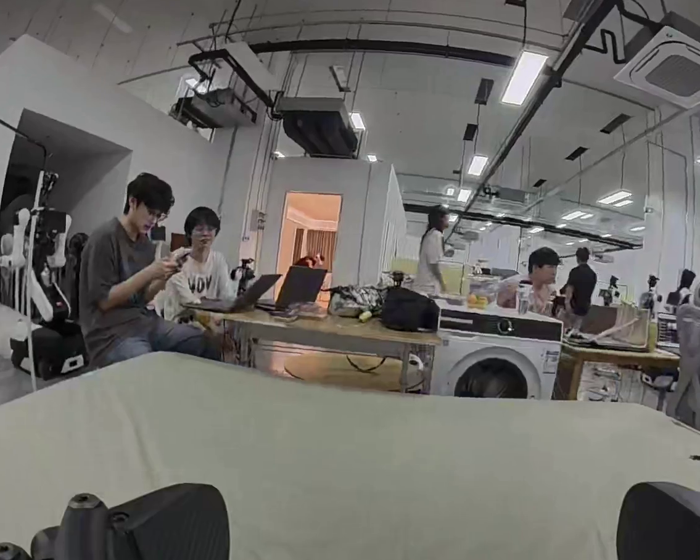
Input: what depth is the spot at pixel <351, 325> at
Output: 1.43 metres
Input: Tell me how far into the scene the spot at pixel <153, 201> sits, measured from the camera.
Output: 1.47 metres
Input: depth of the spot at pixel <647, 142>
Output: 5.00 metres
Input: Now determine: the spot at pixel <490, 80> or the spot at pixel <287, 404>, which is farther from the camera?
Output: The spot at pixel <490, 80>
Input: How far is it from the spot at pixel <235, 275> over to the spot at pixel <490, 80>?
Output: 5.83 metres
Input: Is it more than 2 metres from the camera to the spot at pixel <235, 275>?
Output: Yes
